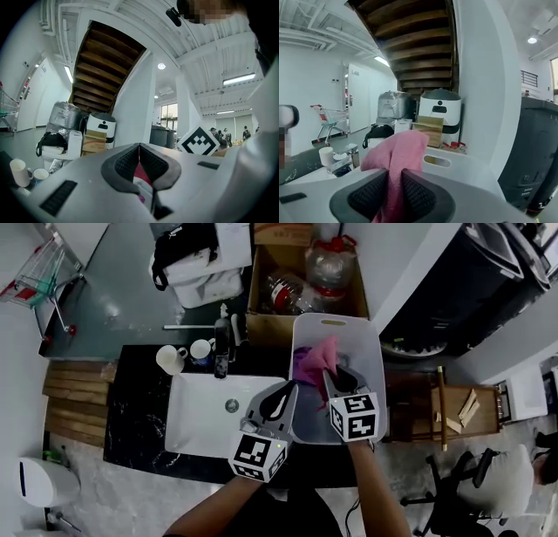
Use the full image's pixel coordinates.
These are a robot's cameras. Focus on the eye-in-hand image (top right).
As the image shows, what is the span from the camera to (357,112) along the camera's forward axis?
2404 mm

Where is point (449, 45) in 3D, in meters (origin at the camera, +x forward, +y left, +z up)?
(1.408, -0.544, 1.078)

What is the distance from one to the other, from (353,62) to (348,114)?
1.562 m

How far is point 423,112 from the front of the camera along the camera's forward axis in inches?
46.57

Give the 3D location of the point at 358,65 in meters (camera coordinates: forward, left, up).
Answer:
(2.360, 1.752, 1.498)

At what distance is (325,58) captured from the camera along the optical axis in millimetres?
1396

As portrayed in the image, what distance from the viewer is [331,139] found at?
1570 mm

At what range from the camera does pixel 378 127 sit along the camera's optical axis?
111.6 centimetres

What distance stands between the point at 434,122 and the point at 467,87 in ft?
2.184

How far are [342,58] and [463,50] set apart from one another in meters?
2.749

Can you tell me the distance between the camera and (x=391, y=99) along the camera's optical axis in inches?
54.19

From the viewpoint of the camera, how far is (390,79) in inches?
162.09

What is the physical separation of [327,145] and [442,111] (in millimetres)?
2150

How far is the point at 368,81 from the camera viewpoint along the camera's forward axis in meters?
2.826

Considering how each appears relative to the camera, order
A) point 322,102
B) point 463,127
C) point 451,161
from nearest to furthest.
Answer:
point 451,161 → point 463,127 → point 322,102

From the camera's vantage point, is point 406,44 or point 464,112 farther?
point 406,44

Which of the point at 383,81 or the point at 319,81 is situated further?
the point at 383,81

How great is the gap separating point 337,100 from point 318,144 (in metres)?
1.187

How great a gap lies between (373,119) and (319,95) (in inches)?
79.80

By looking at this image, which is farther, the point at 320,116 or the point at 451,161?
the point at 320,116

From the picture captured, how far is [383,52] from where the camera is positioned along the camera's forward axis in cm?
155.9

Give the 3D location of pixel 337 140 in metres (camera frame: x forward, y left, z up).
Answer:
(1.583, 1.873, -0.657)

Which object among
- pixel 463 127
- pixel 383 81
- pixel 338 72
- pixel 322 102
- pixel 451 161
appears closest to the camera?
pixel 451 161
